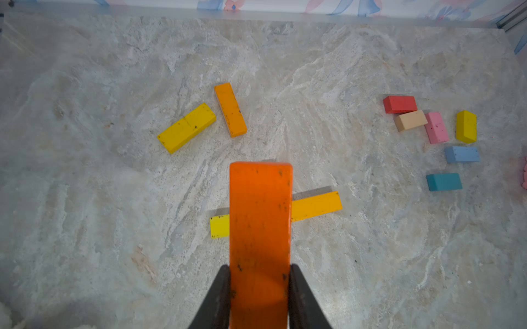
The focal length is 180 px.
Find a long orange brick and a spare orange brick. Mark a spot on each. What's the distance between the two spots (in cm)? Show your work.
Long orange brick: at (260, 216), depth: about 8.4 cm
Spare orange brick: at (230, 109), depth: about 30.5 cm
Gap across the image: about 12.1 cm
Depth gap = 30.5 - 8.4 = 22.1 cm
Straight-line distance = sqrt(gap across the image^2 + depth gap^2) = sqrt(12.1^2 + 22.1^2) = 25.2 cm
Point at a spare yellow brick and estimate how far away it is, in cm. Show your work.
Location: (187, 127)
Opposite edges: (163, 145), (211, 110)
Size in the image = sqrt((211 - 163)^2 + (145 - 110)^2) = 59 px
Real size: about 8.8 cm
Depth = focal length * real size / size in the image = 180 * 8.8 / 59 = 26.8 cm
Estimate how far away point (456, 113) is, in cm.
40.7
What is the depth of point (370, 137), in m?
0.356
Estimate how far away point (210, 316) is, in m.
0.062
